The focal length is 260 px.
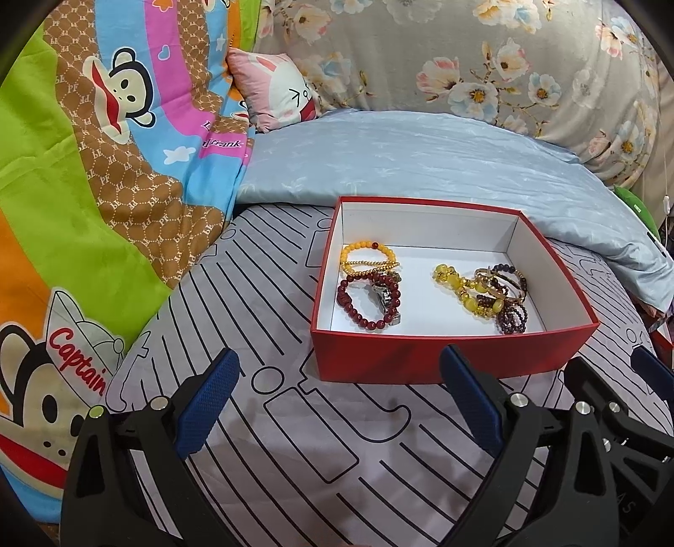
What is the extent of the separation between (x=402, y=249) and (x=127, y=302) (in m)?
0.325

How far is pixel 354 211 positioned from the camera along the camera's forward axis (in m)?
0.285

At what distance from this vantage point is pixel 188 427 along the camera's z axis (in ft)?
0.202

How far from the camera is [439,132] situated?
713 millimetres

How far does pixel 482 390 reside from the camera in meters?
0.072

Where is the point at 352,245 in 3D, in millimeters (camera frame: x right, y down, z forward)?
(19, -33, 303)

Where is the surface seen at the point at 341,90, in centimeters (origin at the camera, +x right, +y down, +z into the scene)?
(2.0, -76.0, 88.3)

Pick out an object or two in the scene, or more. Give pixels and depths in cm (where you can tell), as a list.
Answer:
- red box (414, 359): 14.9 cm
- pink cartoon pillow (274, 88): 68.1 cm
- orange bead bracelet (367, 248)
- colourful monkey-print blanket (84, 168)
- pale blue quilt (400, 168): 42.0 cm
- floral cover (464, 63)

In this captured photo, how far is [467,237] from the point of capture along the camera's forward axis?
0.287m

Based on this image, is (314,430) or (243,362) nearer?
(314,430)

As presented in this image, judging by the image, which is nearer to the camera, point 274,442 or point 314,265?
point 274,442

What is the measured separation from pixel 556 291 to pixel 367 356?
20.2 centimetres

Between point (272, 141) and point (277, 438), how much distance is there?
669 mm

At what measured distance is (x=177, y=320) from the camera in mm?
226

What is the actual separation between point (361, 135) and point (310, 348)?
60.4 cm

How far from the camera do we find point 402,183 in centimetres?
37.2

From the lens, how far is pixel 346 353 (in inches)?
5.94
